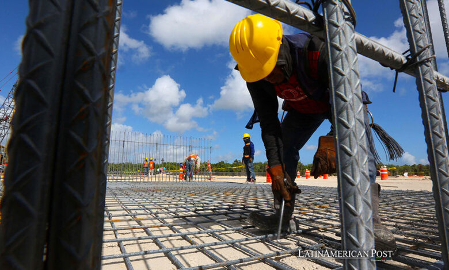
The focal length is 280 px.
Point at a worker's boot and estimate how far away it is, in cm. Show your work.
Pixel: (377, 227)
Opposite edges: (371, 182), (385, 250)
Span in pixels = √((385 - 371)² + (250 - 182)²) = 69 px
Physical span ≈ 25.5 cm
Distance from the camera = focal length × physical span / span in pixels = 280 × 25.5 / 69 = 103.5 cm
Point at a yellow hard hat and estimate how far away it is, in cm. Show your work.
Pixel: (255, 46)
Opposite edges: (250, 82), (260, 14)
Span in pixels = √((260 - 250)² + (82 - 14)²) = 69 px
Physical span ≈ 29.5 cm
Distance from the camera = focal length × physical span / span in pixels = 280 × 29.5 / 69 = 119.7 cm
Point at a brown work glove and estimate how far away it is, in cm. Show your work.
Pixel: (281, 184)
Opposite edges: (273, 166), (291, 205)
Span in pixels = √((291 - 273)² + (205 - 166)²) = 43 px
Physical span ≈ 19.7 cm
Distance from the camera = focal length × physical span / span in pixels = 280 × 19.7 / 43 = 128.3 cm
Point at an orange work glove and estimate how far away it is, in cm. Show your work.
Pixel: (324, 157)
Opposite edges: (315, 178), (328, 136)
Span in pixels = √((328 - 315)² + (178 - 136)²) = 44 px
Physical span ≈ 16.6 cm
Distance from the camera = focal length × physical span / span in pixels = 280 × 16.6 / 44 = 105.6 cm
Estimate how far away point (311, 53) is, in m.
1.20
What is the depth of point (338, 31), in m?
0.70
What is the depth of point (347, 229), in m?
0.66
